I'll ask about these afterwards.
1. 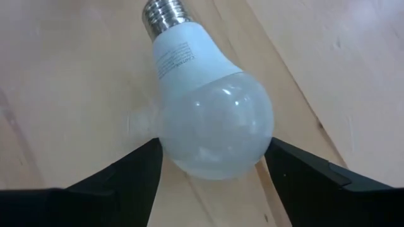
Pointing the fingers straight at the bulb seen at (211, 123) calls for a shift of 1 cm left and 2 cm up.
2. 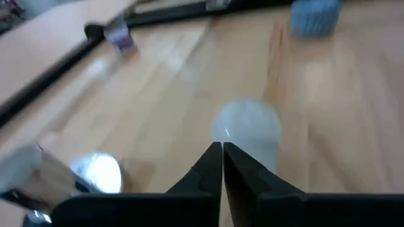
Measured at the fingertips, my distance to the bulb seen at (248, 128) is 5 cm.
